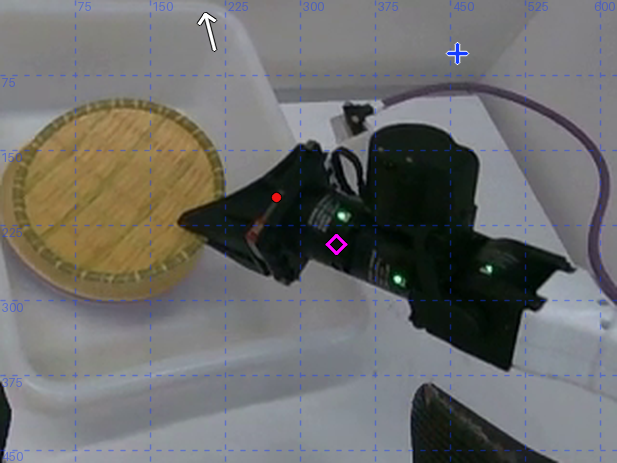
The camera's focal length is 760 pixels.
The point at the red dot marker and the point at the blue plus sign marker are 57 centimeters apart.
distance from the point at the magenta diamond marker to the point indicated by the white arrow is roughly 34 centimeters
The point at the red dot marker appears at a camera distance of 58 centimeters.
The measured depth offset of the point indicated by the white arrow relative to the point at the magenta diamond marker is 22 centimeters.
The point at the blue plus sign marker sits 106 centimeters from the camera.
